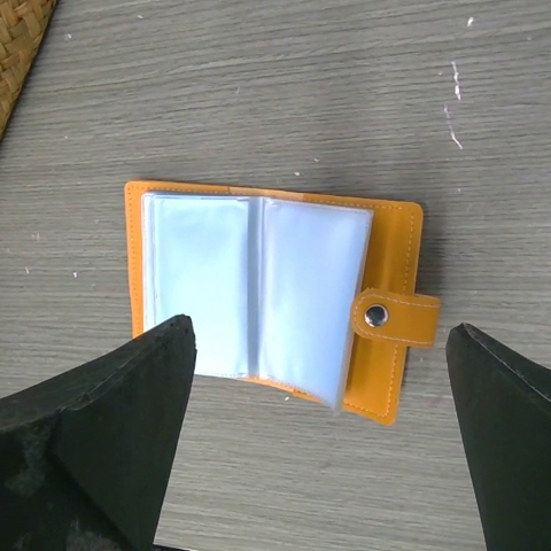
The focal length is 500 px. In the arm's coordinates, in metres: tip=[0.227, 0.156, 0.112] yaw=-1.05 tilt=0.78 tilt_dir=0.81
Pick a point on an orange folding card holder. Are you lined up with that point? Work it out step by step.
Orange folding card holder: pixel (410, 327)
Spot straight below the gripper: (361, 299)
Error right in the picture ~ 0.020 m
Error up in the picture ~ -0.010 m
Picture right, in the arm's axes = (cos(yaw), sin(yaw)) = (cos(-1.05), sin(-1.05)) = (0.498, -0.867)
Picture up, in the arm's axes = (-sin(yaw), cos(yaw)) = (0.867, 0.498)
Move = error right * picture right + error up * picture up = 0.020 * (0.498, -0.867) + (-0.010) * (0.867, 0.498) = (0.001, -0.022) m
Goal = tip + move = (0.227, 0.156) + (0.001, -0.022) = (0.228, 0.134) m
Distance to move = sqrt(0.001**2 + (-0.022)**2) = 0.022 m
Lined up (within 0.02 m)? 0.022 >= 0.02, so no
